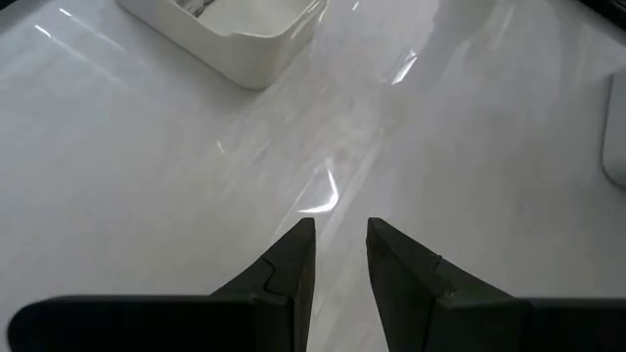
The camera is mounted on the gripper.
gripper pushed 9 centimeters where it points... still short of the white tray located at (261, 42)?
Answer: yep
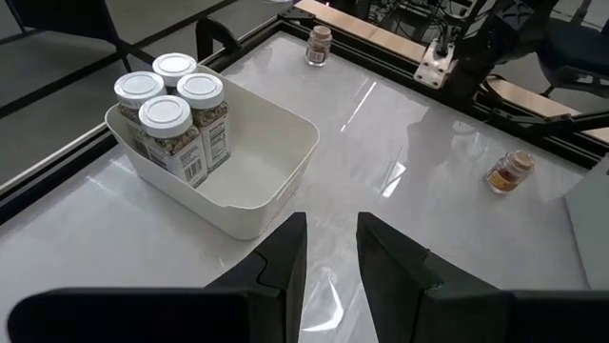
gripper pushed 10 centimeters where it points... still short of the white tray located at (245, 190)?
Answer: yep
